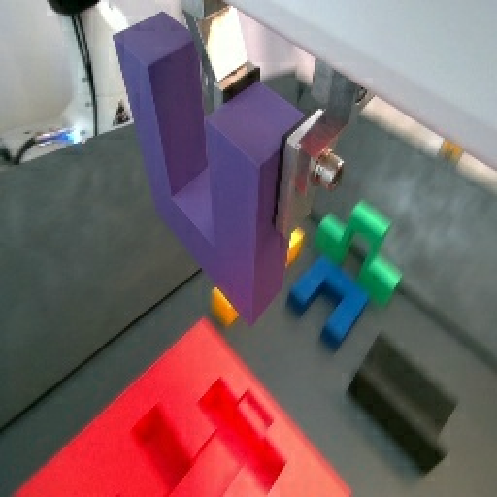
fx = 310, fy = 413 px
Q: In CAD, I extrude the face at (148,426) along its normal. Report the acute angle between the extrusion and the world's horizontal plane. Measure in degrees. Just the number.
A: 6
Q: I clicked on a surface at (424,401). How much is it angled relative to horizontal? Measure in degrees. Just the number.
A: 51
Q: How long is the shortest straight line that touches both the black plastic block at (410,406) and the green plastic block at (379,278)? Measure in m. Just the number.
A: 0.09
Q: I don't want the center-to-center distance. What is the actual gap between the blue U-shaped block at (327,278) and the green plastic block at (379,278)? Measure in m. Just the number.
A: 0.03
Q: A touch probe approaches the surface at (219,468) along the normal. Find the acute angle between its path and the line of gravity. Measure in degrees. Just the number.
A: 5
